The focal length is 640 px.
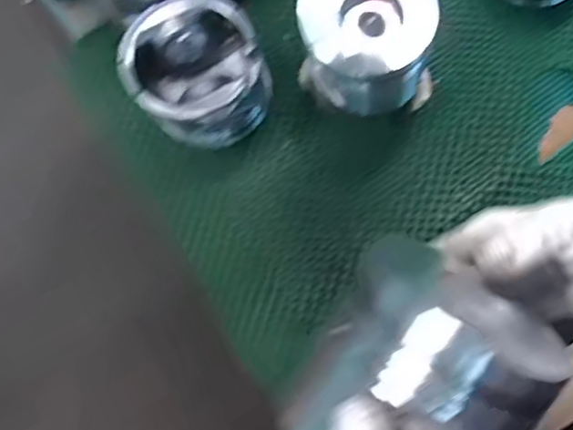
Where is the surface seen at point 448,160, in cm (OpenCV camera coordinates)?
(15.8, -5.3, 60.1)

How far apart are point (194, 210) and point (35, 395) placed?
1.557 meters

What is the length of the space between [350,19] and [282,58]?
13.2 cm

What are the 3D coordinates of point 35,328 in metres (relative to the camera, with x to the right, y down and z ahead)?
(-0.718, 0.327, 2.010)

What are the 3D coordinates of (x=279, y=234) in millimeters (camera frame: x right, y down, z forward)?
(-4, 18, 610)

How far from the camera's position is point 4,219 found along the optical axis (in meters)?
2.006

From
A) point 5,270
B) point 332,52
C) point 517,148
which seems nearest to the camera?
point 332,52

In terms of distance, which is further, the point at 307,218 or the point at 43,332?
the point at 43,332

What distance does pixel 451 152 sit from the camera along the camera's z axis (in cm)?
60.1

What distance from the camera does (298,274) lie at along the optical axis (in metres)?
0.600

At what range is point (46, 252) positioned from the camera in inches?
82.01

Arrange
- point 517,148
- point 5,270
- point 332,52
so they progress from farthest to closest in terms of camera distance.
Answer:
point 5,270, point 517,148, point 332,52

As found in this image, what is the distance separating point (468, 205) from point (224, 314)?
0.247 metres

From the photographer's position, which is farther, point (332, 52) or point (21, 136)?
point (21, 136)

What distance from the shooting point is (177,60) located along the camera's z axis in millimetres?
596

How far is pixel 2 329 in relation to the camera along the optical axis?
194.3 cm

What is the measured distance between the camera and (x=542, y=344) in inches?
12.00

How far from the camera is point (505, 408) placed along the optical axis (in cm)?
26.8

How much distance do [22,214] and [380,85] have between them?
67.79 inches

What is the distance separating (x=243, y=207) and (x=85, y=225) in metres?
1.664

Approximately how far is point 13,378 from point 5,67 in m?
0.915

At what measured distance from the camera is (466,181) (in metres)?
0.594
